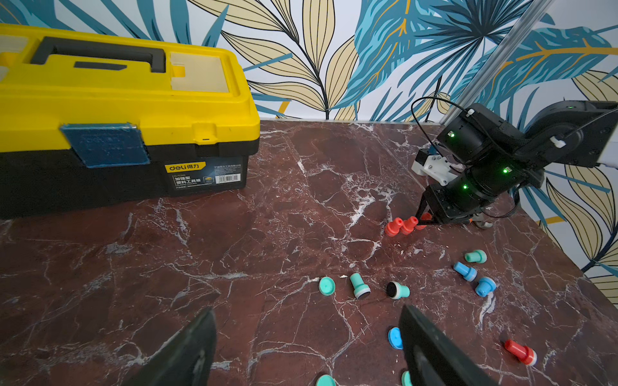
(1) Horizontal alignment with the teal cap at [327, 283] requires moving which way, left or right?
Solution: I'd say right.
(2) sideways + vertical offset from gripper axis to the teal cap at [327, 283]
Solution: Shift 31 millimeters right and 199 millimeters down.
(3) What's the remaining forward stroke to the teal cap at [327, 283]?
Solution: It's 192 millimeters.
